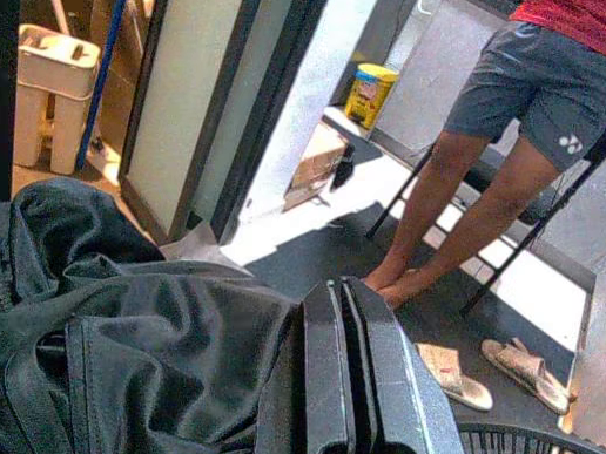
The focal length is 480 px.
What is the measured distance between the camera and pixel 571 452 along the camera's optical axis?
1.096 feet

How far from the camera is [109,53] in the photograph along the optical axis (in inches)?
45.52

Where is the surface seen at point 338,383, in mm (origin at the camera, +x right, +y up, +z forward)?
(6, -25, 74)

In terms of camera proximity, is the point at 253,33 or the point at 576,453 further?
the point at 253,33

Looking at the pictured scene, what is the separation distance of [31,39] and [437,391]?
1.292 metres

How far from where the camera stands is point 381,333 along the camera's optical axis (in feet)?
0.273

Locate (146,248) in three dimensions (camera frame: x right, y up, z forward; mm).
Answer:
(-125, -17, 371)

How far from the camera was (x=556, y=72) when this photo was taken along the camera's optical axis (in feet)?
3.502

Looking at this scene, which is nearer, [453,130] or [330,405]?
[330,405]

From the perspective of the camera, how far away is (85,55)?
1.130 m

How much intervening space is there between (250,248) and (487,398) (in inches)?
29.29

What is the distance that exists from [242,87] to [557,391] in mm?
1217

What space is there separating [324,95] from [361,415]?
1193mm

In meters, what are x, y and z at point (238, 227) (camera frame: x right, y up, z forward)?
(-0.177, -0.001, 1.291)

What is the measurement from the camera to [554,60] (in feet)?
3.475

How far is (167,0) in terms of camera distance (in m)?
0.992

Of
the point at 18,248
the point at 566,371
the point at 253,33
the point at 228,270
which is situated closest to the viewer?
the point at 18,248

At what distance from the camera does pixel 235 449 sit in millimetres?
261

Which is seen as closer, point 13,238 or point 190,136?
point 13,238

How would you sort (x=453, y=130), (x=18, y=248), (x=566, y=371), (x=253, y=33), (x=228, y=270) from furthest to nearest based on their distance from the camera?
(x=566, y=371), (x=453, y=130), (x=253, y=33), (x=228, y=270), (x=18, y=248)

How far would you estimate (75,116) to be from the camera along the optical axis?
1.174 m

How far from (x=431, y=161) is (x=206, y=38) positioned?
662 millimetres

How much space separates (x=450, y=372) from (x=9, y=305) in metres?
1.109
